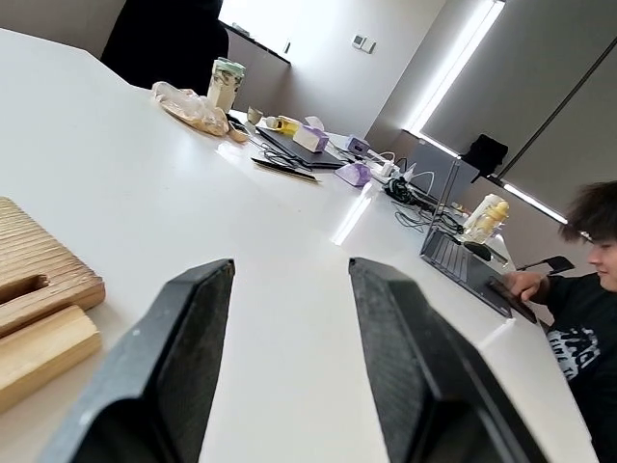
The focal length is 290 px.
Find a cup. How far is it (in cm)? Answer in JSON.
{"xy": [228, 86], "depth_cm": 81.3}
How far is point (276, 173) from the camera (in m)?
0.706
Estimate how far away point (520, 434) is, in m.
0.046
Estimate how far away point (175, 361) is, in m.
0.059
